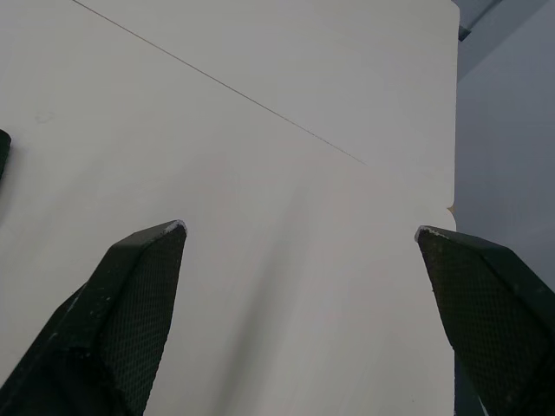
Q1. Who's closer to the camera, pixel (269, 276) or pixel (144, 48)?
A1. pixel (269, 276)

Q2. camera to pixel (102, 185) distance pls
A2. 18.4 centimeters

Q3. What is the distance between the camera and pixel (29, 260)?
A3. 15.6 centimeters

